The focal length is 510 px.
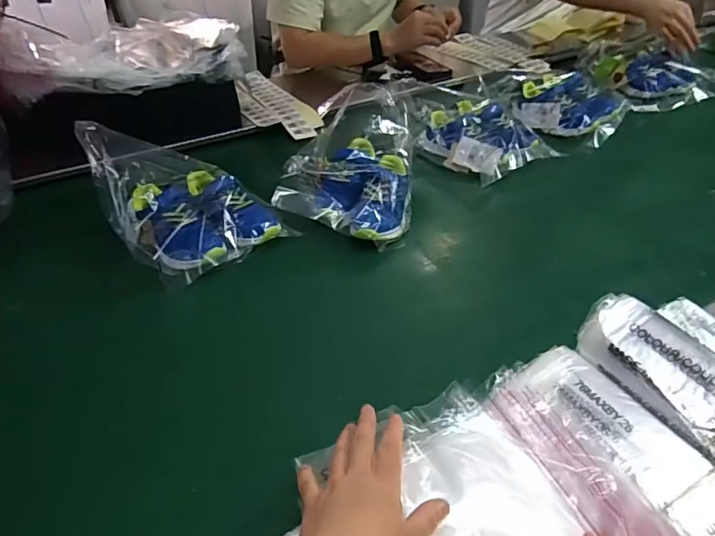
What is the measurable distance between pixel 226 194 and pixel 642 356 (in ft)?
1.86

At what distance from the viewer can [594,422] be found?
1.461ft

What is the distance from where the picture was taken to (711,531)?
0.36 metres

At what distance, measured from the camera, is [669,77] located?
1128mm

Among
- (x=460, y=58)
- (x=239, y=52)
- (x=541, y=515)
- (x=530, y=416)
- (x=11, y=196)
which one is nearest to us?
(x=541, y=515)

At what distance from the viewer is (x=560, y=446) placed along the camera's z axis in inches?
16.83

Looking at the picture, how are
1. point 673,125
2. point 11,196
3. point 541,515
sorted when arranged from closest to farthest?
1. point 541,515
2. point 11,196
3. point 673,125

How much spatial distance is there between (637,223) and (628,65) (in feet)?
1.99

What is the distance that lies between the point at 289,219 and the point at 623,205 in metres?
0.53

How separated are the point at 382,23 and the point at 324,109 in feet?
1.90

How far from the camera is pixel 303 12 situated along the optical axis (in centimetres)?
120.7

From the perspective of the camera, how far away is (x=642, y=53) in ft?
3.86

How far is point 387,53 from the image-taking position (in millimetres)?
1212

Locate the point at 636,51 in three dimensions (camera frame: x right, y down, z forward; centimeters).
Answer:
(68.2, -52.9, 121.6)

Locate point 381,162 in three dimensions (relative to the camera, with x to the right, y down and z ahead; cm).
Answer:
(3.8, -16.8, 80.6)

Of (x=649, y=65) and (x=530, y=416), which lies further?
(x=649, y=65)

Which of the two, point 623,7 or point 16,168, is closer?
point 16,168

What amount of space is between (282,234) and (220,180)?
0.12m

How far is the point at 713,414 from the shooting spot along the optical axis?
405 mm

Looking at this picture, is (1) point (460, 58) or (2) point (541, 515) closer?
(2) point (541, 515)

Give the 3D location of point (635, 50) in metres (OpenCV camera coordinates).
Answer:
(0.683, -0.534, 1.225)

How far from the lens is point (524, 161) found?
2.887ft

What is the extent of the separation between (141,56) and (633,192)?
3.056 ft
